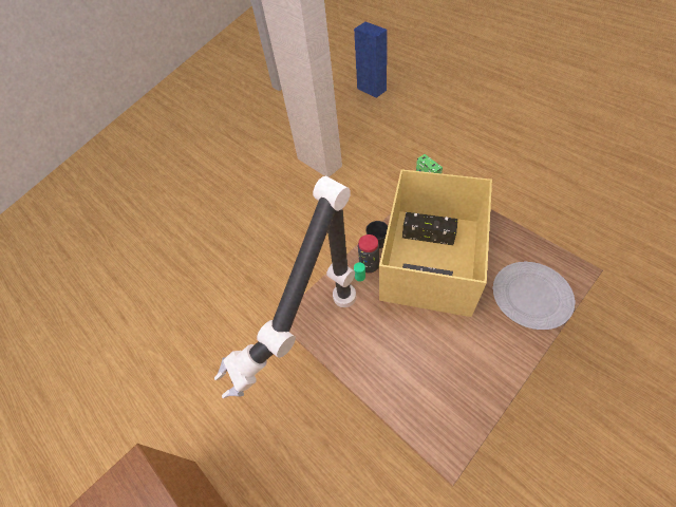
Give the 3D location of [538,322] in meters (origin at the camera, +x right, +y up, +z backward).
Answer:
(0.623, -0.215, -1.232)

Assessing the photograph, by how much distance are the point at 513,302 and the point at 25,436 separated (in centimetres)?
241.0

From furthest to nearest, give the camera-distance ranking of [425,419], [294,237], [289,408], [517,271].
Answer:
1. [294,237]
2. [289,408]
3. [517,271]
4. [425,419]

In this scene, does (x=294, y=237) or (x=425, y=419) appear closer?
(x=425, y=419)

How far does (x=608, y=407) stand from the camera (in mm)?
1851

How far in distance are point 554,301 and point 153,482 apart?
146.7 cm

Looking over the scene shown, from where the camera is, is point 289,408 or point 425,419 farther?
point 289,408

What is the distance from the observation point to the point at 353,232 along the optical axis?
2554 mm

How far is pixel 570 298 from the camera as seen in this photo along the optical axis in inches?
49.78

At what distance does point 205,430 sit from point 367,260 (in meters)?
1.298

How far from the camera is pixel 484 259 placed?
1161 mm

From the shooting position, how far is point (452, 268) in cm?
137.6

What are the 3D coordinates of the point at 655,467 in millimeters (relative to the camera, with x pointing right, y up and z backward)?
(1366, -920, -1703)

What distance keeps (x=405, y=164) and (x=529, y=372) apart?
6.456 ft

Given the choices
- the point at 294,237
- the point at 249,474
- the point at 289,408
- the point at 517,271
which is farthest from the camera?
the point at 294,237

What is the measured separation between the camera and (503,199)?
8.525ft

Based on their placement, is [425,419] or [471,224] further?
[471,224]

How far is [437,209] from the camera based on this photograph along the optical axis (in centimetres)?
147.9

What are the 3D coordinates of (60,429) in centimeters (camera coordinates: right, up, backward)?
(-141.7, -89.9, -202.2)

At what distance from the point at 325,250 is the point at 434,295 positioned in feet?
4.396

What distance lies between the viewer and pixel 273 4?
2.034 meters

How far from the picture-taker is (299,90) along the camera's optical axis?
7.782 feet

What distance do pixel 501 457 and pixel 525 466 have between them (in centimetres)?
10.3
